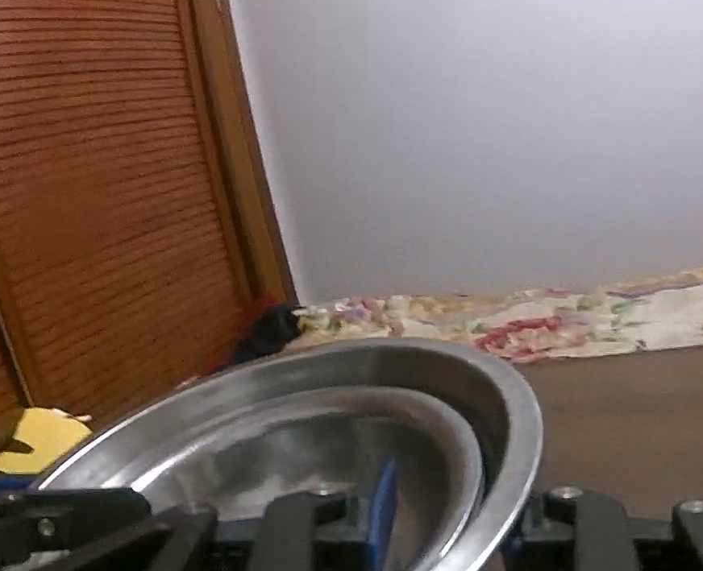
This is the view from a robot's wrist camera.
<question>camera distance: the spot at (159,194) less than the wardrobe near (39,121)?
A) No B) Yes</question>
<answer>A)</answer>
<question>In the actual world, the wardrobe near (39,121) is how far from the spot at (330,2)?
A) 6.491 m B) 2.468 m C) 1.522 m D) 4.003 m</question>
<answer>C)</answer>
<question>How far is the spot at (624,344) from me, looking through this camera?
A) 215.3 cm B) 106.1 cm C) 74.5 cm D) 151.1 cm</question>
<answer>B)</answer>
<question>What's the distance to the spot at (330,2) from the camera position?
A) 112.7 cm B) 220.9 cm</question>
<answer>B)</answer>
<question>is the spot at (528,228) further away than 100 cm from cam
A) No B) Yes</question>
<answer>B)</answer>
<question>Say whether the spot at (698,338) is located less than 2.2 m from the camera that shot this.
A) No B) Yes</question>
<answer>B)</answer>
